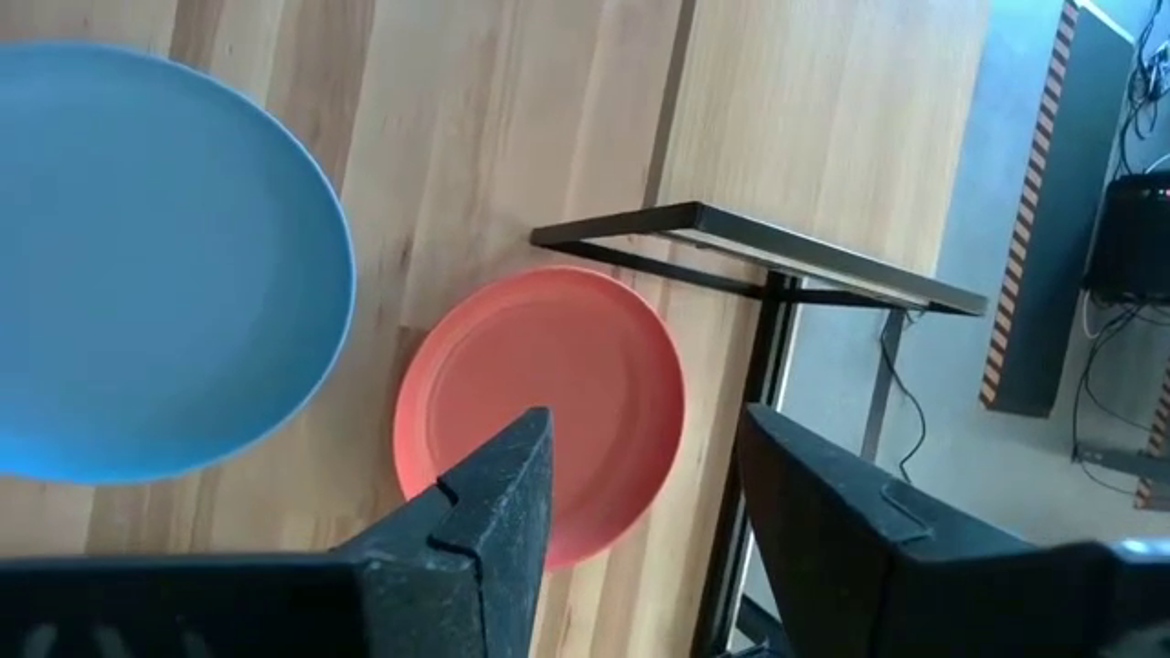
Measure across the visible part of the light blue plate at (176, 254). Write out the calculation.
Real span ≈ 19.4 cm
Edges: (177, 64), (177, 472)
Apparent span = 472 − 64 = 408 px
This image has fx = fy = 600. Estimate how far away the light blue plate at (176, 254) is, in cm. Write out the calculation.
Distance = focal length × real span ÷ apparent span = 600 × 19.4 ÷ 408 = 28.5 cm
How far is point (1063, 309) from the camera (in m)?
2.26
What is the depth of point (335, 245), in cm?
31.2
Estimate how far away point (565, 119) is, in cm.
38.8
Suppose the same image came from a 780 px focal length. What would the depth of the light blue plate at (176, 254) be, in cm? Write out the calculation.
Distance = focal length × real span ÷ apparent span = 780 × 19.4 ÷ 408 = 37.1 cm
